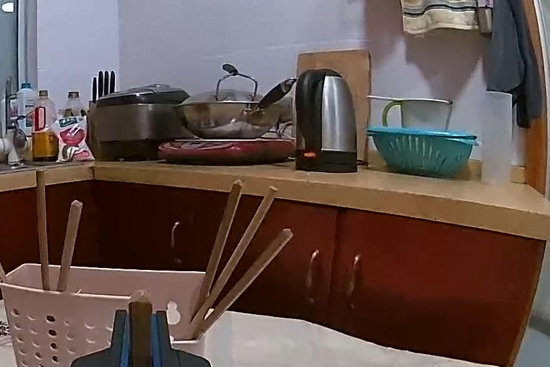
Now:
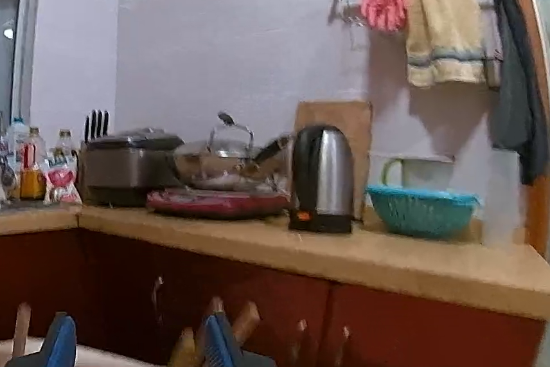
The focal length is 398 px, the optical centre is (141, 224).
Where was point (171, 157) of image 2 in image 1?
[180, 108]
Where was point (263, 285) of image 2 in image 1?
[275, 216]
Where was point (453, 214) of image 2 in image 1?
[453, 150]
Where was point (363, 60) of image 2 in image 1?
[359, 12]
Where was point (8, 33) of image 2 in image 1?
[7, 6]
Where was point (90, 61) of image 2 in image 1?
[92, 25]
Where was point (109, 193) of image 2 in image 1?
[121, 146]
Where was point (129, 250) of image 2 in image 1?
[145, 198]
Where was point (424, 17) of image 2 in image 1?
out of view
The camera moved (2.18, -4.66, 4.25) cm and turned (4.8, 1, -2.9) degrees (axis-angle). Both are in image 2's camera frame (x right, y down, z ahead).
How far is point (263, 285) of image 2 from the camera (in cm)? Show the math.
In image 1: (275, 216)
Lens distortion: small
With the camera's turn undone = (275, 216) rotated by (-4.8, -1, 2.9) degrees = (267, 256)
Disparity in y = 256 - 285 = -29 px
Pixels from centre = 256 - 224 = 32 px
Depth = (focal length · move down - pixels from centre · move ahead) / disparity = (398 · (-4.66) - 32 · 4.25) / (-29) = (-1854.68 - 136) / (-29) = -1990.68 / (-29) = 68.6 cm
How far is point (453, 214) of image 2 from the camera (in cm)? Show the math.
In image 1: (453, 150)
Lens distortion: too large to triangulate
Depth ≈ 63.9 cm
